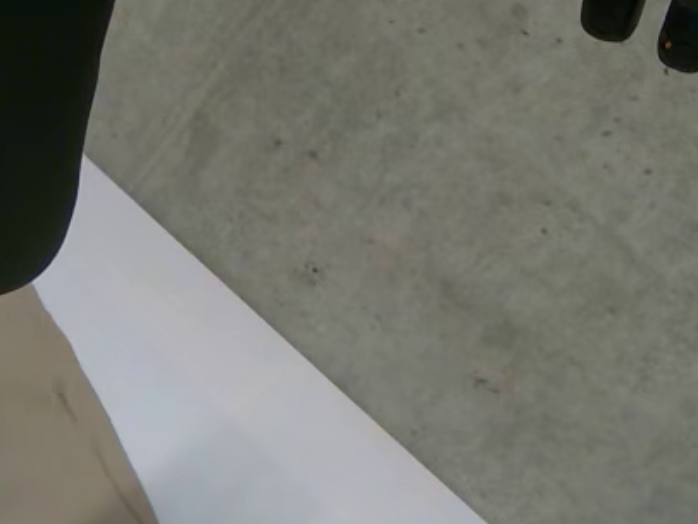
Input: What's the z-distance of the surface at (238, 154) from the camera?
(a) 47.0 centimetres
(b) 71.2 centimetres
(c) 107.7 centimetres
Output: b
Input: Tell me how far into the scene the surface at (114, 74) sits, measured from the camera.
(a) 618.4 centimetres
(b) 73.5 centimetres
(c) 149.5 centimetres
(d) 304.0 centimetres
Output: b
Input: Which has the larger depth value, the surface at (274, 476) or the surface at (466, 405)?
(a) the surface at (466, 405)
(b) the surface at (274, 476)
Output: a
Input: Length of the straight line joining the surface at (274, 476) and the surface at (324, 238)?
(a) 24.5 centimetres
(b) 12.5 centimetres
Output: a
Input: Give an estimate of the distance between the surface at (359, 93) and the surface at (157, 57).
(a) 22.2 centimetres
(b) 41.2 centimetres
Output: a
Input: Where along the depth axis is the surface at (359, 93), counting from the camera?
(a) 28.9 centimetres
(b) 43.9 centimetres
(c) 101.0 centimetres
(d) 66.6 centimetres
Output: d
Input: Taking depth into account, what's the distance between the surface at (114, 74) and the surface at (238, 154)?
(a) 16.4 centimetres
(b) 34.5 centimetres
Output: a
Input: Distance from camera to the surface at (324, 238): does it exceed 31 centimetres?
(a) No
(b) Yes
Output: b
